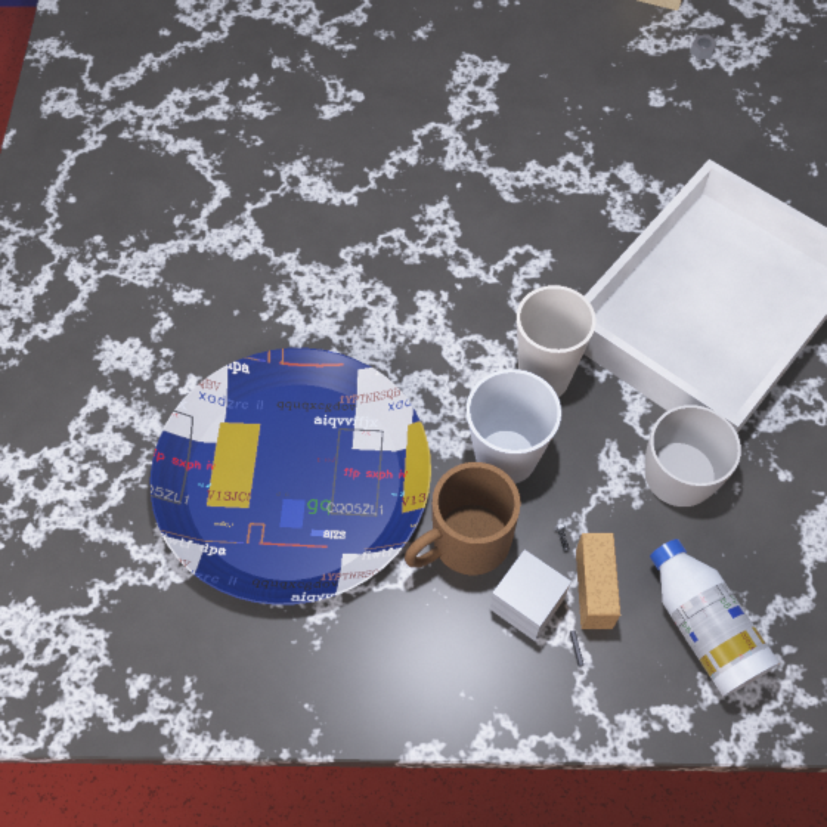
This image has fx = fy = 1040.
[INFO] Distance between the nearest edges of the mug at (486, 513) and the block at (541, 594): 0.6 inches
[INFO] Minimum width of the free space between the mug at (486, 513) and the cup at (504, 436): 0.5 inches
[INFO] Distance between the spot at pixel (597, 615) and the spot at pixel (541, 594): 2.0 inches
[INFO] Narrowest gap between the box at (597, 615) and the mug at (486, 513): 2.3 inches
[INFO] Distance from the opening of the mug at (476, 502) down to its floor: 3.2 inches
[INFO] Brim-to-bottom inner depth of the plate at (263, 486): 0.9 inches
